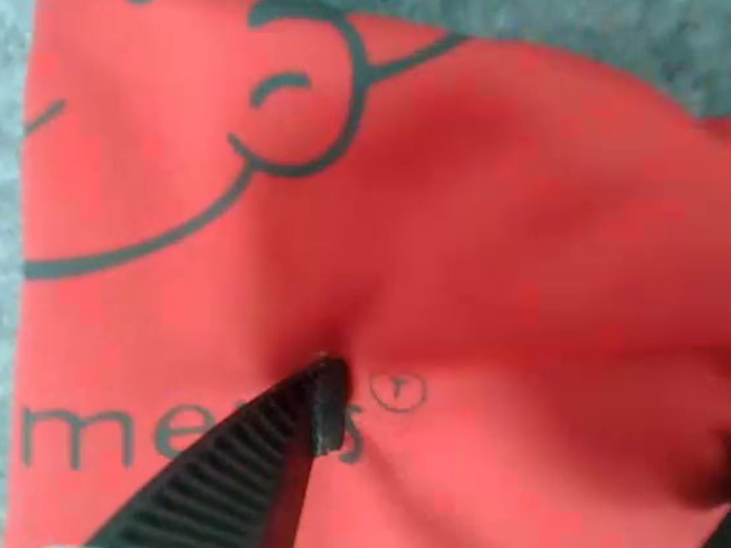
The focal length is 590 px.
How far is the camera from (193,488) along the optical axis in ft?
0.295

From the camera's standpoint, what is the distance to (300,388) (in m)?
0.119

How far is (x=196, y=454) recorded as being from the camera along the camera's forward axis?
96 millimetres

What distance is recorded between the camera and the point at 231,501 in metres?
0.090

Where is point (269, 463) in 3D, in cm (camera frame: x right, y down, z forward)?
(-1.6, 3.2, 9.8)

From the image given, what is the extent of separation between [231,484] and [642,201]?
0.089 metres

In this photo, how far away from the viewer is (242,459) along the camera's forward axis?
9.7 cm

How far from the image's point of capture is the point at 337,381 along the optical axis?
0.125 m

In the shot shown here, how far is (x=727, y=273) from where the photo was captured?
114 mm

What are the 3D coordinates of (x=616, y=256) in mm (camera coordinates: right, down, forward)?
(49, -3, 113)

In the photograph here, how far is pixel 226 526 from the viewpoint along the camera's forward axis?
8.6 centimetres

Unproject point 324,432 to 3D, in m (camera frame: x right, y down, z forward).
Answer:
(-0.009, 0.033, 0.122)

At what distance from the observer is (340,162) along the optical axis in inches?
4.60
